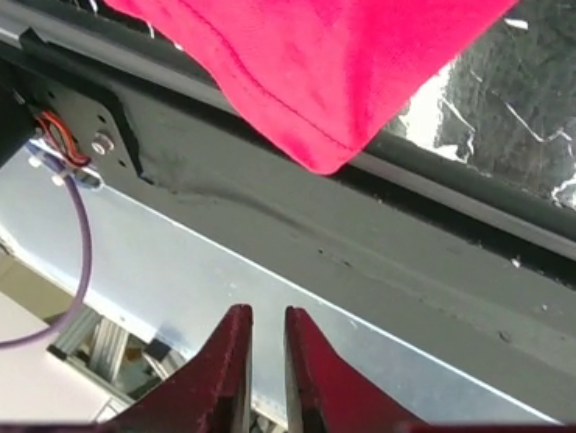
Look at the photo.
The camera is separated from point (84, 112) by 0.348 meters.
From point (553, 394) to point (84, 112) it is 0.295 meters.
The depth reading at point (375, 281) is 0.324 meters.
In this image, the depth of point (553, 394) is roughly 0.308 meters.
